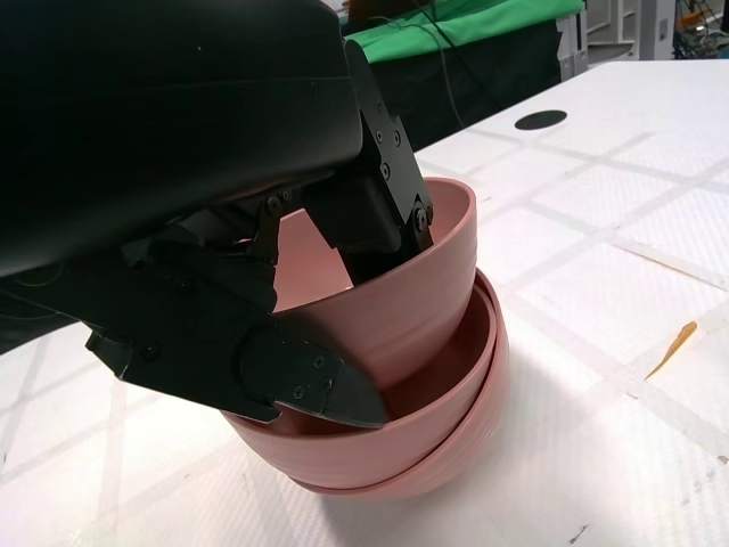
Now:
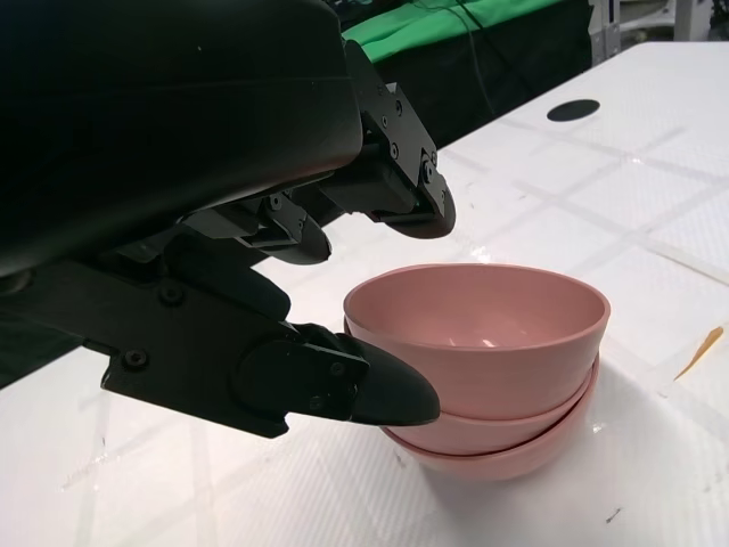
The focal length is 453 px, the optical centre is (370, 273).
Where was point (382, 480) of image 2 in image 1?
[313, 497]
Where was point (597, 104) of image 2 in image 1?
[564, 114]
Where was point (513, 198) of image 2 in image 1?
[477, 200]
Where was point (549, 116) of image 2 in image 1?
[517, 125]
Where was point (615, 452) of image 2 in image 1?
[580, 461]
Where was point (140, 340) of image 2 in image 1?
on the gripper
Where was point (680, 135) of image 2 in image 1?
[647, 139]
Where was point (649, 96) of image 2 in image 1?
[616, 106]
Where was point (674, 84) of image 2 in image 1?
[640, 96]
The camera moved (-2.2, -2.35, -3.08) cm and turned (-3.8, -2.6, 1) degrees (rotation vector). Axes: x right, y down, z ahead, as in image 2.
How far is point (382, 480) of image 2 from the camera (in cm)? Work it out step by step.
Match in image 1: (313, 497)
Lens distortion: small
Without the rotation = (313, 497) rotated by (3.8, 2.6, -1) degrees = (339, 461)
Parallax in x = 339 - 382 = -43 px
Pixels from centre = 339 - 370 = -31 px
Depth = (focal length × move right - pixels from centre × move ahead) / parallax = (453 × (-2.2) - (-31) × (-3.08)) / (-43) = (-996.6 - 95.48) / (-43) = -1092.08 / (-43) = 25.4 cm
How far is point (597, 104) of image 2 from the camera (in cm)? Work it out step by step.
Match in image 1: (564, 114)
Lens distortion: small
Without the rotation = (564, 114) rotated by (3.8, 2.6, -1) degrees = (591, 72)
Parallax in y = 72 - 104 = -32 px
Pixels from centre = 72 - 273 = -201 px
Depth = (focal length × move down - pixels from centre × move ahead) / parallax = (453 × (-2.35) - (-201) × (-3.08)) / (-32) = (-1064.55 - 619.08) / (-32) = -1683.63 / (-32) = 52.6 cm
